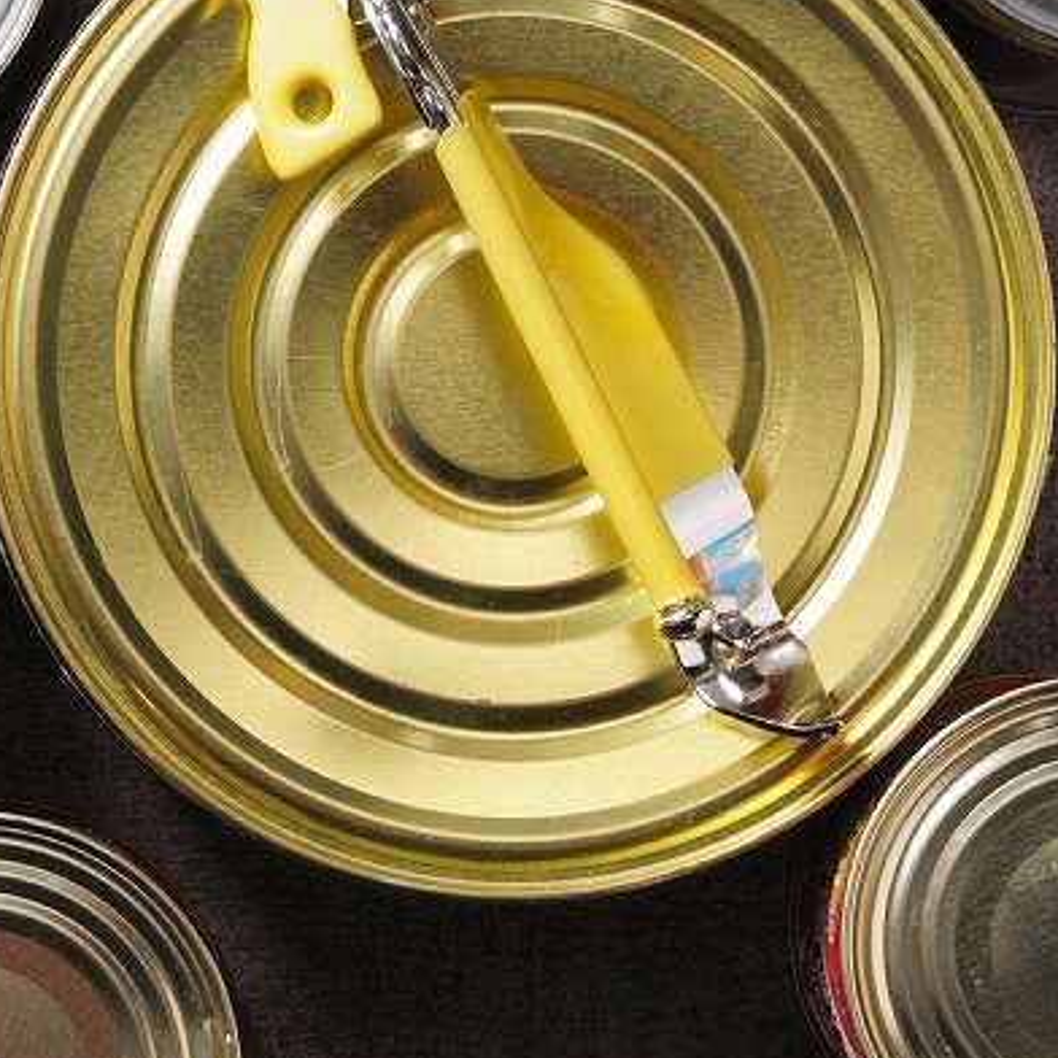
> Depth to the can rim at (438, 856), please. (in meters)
0.342 m
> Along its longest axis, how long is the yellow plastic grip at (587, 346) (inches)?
3.0 in
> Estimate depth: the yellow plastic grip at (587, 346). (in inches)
13.4 in
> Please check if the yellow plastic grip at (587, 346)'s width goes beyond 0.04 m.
No
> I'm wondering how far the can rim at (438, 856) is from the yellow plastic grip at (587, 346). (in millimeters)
75 mm
